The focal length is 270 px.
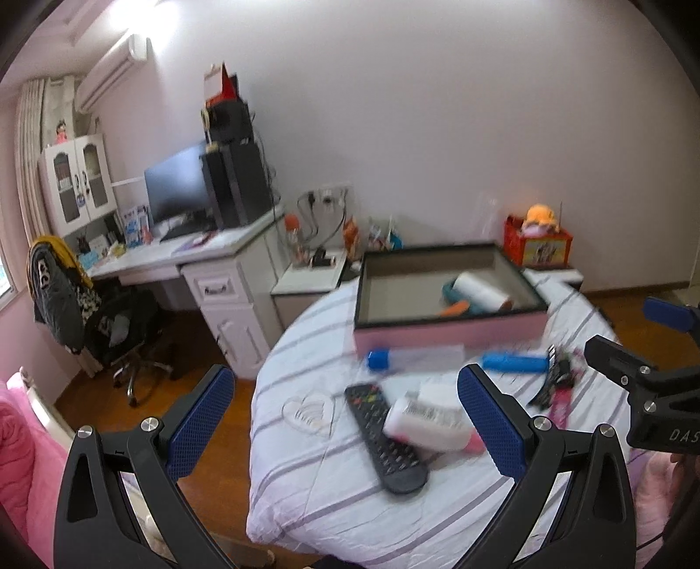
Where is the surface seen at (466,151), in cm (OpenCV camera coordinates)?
(56.7, -62.9, 103.2)

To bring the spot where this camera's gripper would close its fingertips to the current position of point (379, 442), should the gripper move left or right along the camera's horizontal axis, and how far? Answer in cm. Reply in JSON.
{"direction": "right", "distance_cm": 3.7}

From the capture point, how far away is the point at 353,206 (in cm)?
128.9

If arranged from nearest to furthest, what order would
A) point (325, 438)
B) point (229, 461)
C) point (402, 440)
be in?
point (402, 440) < point (325, 438) < point (229, 461)

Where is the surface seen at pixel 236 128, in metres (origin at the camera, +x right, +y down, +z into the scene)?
(-0.464, -0.701, 0.966)

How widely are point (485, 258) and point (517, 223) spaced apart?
0.840 metres

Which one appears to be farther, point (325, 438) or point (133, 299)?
point (133, 299)

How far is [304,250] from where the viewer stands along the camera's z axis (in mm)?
1307

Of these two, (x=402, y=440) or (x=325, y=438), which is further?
(x=325, y=438)

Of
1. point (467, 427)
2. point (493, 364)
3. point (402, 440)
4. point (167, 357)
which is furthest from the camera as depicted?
point (167, 357)

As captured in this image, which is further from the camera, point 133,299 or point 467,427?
point 133,299

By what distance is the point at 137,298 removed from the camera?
131.8 centimetres

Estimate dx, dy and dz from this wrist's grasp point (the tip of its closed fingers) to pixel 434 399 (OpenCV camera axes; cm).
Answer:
(9.7, 8.2, 12.5)

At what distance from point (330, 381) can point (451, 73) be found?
4.305ft

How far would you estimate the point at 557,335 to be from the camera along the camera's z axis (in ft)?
1.005

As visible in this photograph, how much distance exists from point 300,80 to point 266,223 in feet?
2.387

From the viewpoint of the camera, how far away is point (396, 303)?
453 millimetres

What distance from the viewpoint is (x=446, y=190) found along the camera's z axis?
1.149 m

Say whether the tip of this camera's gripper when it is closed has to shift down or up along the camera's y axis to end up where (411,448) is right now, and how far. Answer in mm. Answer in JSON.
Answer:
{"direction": "down", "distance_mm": 119}

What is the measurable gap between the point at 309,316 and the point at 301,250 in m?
0.861

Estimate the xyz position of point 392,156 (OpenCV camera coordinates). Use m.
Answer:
(0.228, -0.605, 1.127)

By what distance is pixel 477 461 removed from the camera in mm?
199

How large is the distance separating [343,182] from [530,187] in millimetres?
946

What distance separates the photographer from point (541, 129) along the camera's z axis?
0.860 m

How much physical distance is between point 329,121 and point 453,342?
3.805ft

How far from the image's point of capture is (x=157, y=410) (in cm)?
111.8

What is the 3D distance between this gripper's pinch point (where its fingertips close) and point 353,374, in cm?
22.1
